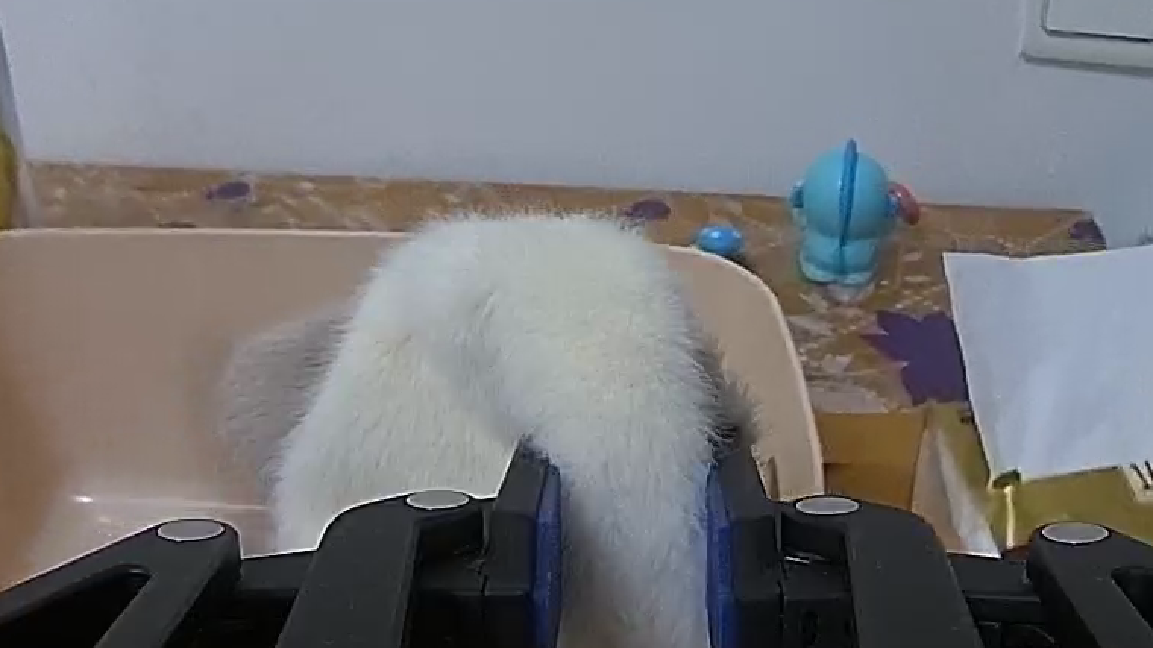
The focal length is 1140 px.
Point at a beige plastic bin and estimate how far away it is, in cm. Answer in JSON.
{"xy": [84, 349], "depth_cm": 37.8}
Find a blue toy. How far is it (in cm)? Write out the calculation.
Location: (842, 205)
Opposite edges: (797, 184), (879, 248)
Apparent size = √((879 − 797)² + (248 − 184)²) = 104 px
Real size ≈ 5.2 cm
Depth = focal length × real size ÷ apparent size = 1140 × 5.2 ÷ 104 = 57.0 cm
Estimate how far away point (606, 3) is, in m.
0.611
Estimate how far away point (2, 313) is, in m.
0.366
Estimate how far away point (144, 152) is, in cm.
67.8
